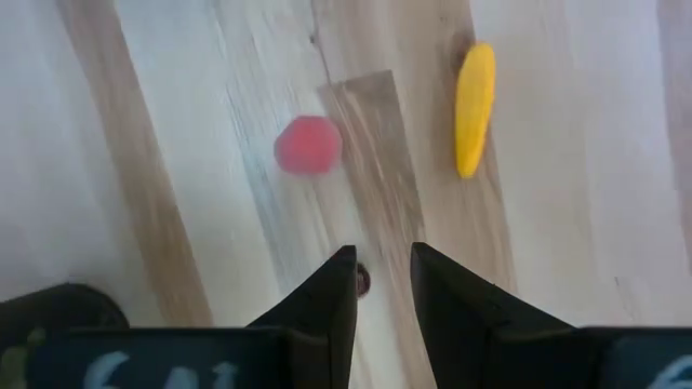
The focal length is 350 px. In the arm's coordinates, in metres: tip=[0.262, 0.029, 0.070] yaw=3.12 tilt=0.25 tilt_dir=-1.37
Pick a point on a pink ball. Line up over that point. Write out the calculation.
Pink ball: at (306, 145)
Where the gripper would land: (377, 216)
Error right in the picture ≈ -0.034 m
Error up in the picture ≈ 0.038 m
Picture right, in the arm's axes = (cos(yaw), sin(yaw)) = (cos(3.12), sin(3.12)) = (-1.000, 0.022)
Picture up, in the arm's axes = (-sin(yaw), cos(yaw)) = (-0.022, -1.000)
Move = error right * picture right + error up * picture up = -0.034 * (-1.000, 0.022) + 0.038 * (-0.022, -1.000) = (0.033, -0.039) m
New position = tip + move = (0.262, 0.029) + (0.033, -0.039) = (0.295, -0.010) m
Distance to move = sqrt(0.033^2 + (-0.039)^2) = 0.051 m
Lined up to begin with (within 0.02 m)? 0.051 >= 0.02, so no
